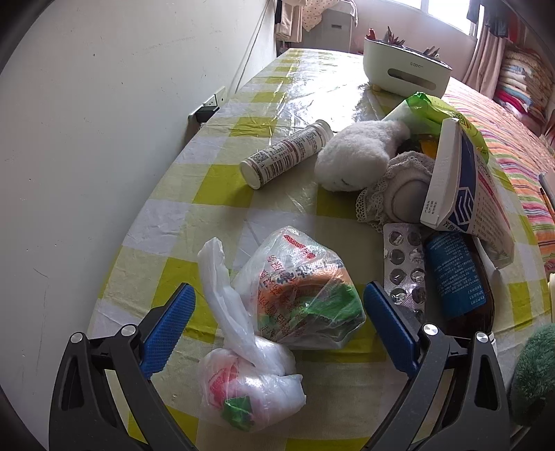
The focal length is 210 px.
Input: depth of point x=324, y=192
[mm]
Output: 190 mm
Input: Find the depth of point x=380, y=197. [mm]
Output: 150 mm
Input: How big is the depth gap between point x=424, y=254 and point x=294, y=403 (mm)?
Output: 60 mm
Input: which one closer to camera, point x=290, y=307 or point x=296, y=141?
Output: Point x=290, y=307
